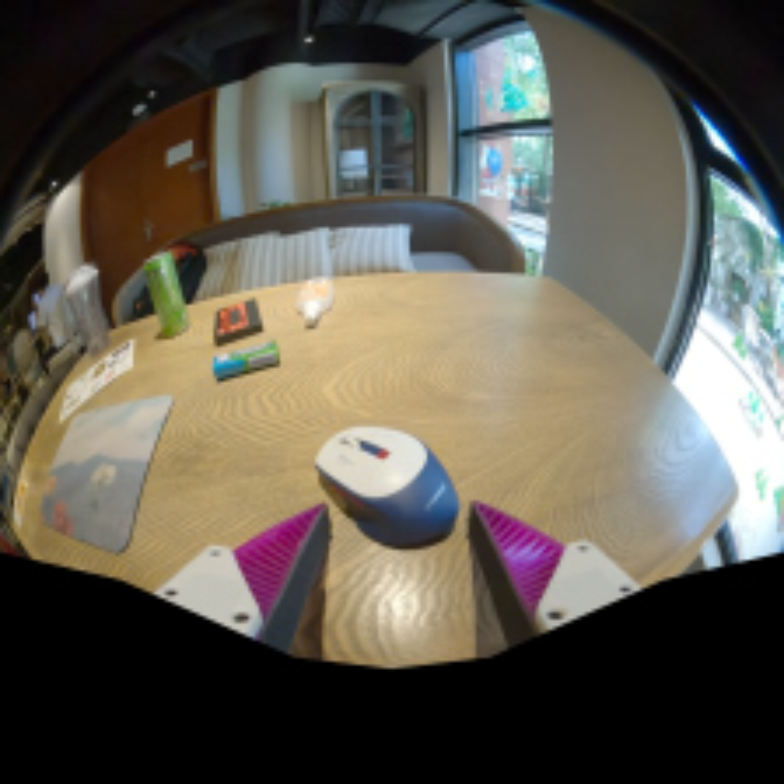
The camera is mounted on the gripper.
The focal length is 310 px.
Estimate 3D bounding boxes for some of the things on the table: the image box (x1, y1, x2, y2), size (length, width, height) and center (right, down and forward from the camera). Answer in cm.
- white computer mouse: [315, 427, 458, 546]; [10.3, 6.1, 3.9]; [-0.5, 6.2, 20.0] cm

